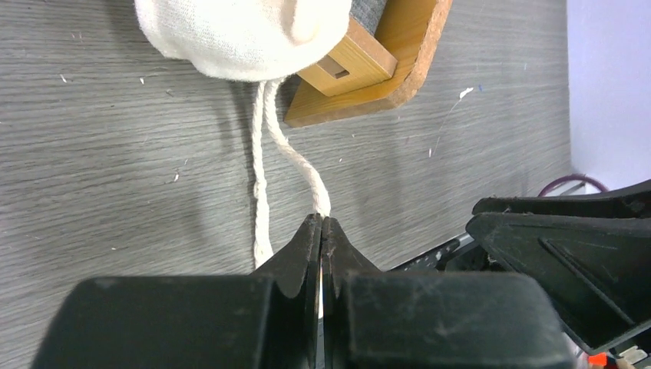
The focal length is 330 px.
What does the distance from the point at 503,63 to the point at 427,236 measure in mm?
239

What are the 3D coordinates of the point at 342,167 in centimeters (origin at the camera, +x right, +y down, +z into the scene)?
(1.3, -1.5, 26.4)

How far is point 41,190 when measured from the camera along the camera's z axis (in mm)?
160

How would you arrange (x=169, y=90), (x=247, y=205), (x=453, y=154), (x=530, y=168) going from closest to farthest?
(x=169, y=90), (x=247, y=205), (x=453, y=154), (x=530, y=168)

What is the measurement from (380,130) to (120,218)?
20.3cm

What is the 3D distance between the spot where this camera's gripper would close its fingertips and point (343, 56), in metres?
0.078

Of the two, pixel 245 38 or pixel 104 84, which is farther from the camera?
pixel 104 84

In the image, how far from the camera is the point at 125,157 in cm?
17.9

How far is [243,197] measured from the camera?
0.717ft

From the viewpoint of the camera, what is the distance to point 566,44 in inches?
19.77

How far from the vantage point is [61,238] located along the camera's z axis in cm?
16.5

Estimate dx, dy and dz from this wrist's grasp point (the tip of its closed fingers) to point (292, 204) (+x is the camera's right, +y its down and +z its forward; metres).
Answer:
(-0.021, -0.005, 0.091)

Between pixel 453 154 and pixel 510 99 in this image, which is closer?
pixel 453 154

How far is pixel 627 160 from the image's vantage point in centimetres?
50.5

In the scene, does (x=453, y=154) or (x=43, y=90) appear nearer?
(x=43, y=90)

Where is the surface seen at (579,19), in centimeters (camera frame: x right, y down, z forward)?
(38.6, -25.3, 49.8)

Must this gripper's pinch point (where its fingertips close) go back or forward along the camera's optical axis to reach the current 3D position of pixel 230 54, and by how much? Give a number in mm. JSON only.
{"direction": "back", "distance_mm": 24}

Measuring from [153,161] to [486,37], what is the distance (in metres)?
0.372

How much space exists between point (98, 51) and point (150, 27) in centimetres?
6.9

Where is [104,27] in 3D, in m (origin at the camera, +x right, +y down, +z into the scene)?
(-0.115, -0.083, 0.171)

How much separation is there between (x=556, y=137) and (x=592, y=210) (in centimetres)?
37.0

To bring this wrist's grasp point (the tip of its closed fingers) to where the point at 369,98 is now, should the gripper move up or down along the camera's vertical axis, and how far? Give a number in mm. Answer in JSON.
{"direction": "up", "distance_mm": 61}

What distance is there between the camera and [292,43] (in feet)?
0.418

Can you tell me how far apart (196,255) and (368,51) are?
0.500 ft

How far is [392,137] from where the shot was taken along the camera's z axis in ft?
0.968

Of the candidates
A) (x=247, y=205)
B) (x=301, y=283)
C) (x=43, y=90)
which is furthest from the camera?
(x=247, y=205)

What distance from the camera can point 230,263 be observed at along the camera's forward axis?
0.216 m
